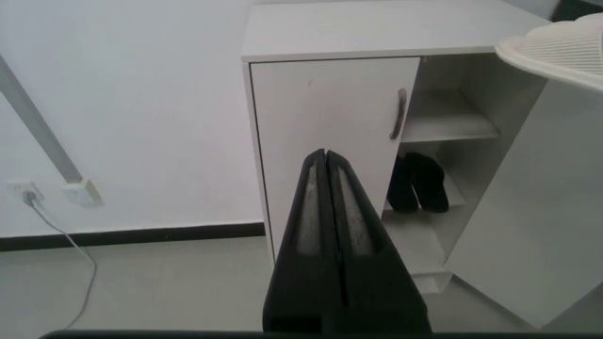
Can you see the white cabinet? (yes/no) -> Yes.
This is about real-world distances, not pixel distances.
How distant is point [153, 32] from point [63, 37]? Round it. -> Around 17 centimetres.
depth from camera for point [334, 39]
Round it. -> Around 42 centimetres.
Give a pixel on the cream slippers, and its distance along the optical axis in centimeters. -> Can't see any cream slippers.
